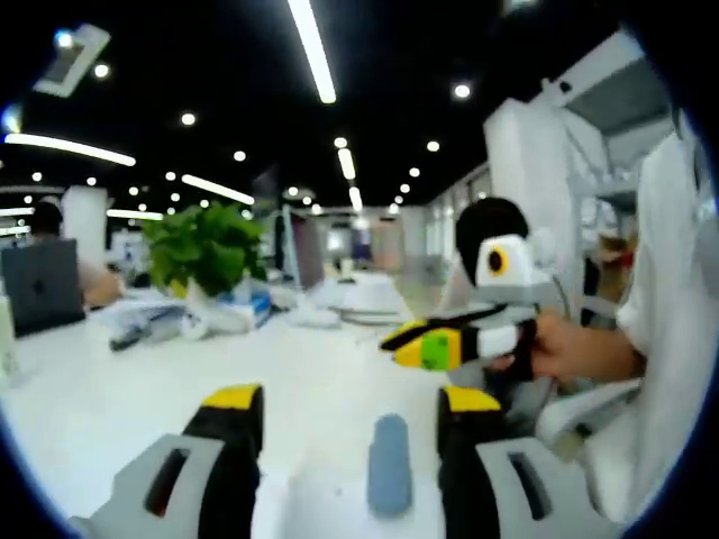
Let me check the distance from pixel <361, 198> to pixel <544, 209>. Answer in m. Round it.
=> 4.66 metres
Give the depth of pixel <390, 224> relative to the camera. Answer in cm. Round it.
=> 607 centimetres
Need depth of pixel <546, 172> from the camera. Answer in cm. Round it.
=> 148 centimetres
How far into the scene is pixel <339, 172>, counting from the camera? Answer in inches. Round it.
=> 193 inches
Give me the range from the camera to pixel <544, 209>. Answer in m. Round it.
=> 1.59 metres
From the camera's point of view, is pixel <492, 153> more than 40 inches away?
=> Yes
